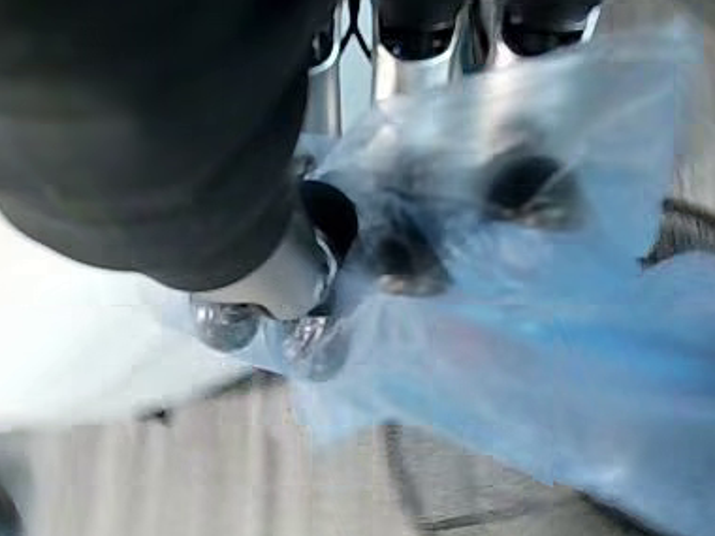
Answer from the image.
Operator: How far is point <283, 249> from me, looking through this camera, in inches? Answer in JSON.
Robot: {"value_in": 3.3}
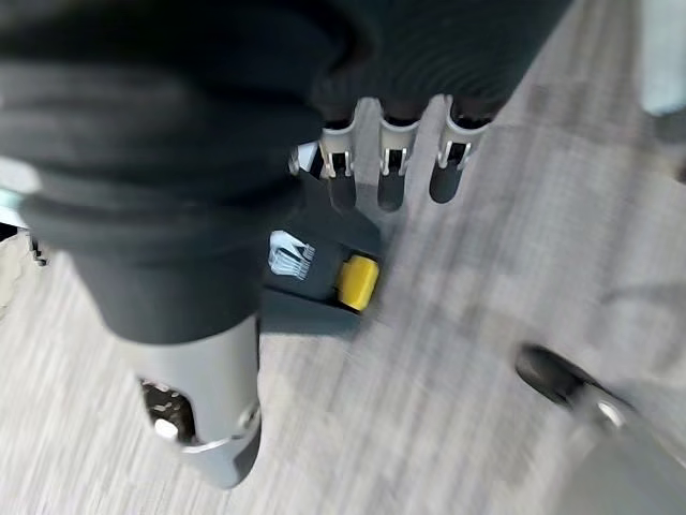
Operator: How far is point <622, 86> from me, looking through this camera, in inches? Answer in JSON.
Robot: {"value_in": 22.3}
